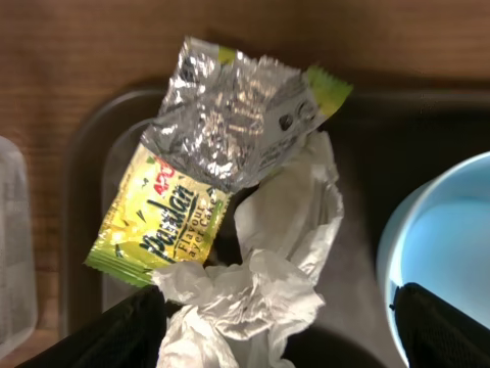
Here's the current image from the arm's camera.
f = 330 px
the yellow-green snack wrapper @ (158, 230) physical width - 5 cm.
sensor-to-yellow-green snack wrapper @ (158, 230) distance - 18 cm.
